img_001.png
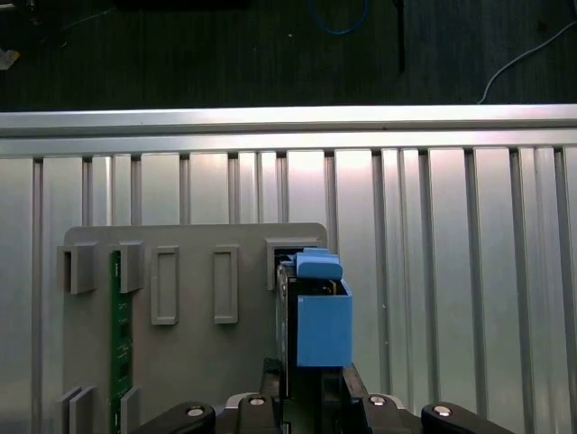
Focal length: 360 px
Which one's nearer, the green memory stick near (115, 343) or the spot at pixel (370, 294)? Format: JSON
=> {"estimate": "green memory stick near (115, 343)"}
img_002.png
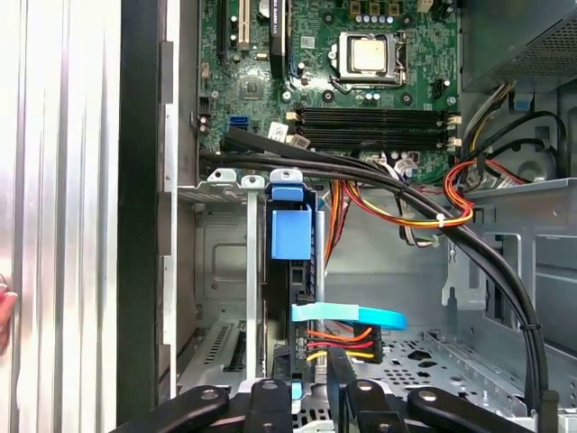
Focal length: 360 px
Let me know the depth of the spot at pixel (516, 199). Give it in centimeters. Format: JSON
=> {"estimate_cm": 25.8}
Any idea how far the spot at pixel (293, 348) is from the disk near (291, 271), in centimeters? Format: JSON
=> {"estimate_cm": 4.0}
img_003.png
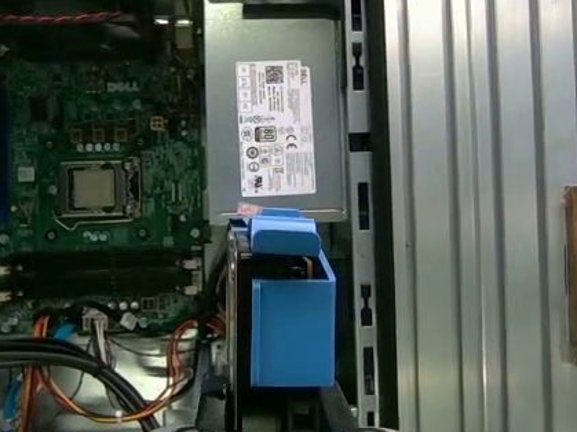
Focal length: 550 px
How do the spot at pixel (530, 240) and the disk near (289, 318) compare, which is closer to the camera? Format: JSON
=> {"estimate": "disk near (289, 318)"}
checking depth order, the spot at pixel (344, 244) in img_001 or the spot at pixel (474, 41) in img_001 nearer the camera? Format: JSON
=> {"estimate": "spot at pixel (344, 244) in img_001"}
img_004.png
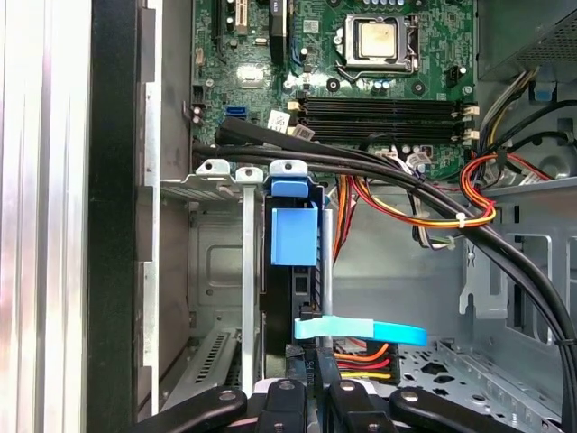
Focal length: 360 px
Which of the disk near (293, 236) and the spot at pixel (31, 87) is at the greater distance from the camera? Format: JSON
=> {"estimate": "spot at pixel (31, 87)"}
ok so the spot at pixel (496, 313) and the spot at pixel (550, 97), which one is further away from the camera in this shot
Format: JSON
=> {"estimate": "spot at pixel (550, 97)"}
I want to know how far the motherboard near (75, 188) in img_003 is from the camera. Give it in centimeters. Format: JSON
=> {"estimate_cm": 42.7}
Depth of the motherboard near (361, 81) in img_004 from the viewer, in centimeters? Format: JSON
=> {"estimate_cm": 30.9}
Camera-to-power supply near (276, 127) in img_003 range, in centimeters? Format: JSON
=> {"estimate_cm": 31.0}
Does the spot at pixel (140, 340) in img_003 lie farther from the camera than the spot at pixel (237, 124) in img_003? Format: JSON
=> {"estimate": true}
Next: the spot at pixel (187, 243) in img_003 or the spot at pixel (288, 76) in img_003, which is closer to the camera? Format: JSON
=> {"estimate": "spot at pixel (288, 76) in img_003"}
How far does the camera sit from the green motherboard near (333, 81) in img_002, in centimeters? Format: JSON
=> {"estimate_cm": 33.5}
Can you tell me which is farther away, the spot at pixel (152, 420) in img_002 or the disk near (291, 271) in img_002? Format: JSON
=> {"estimate": "disk near (291, 271) in img_002"}
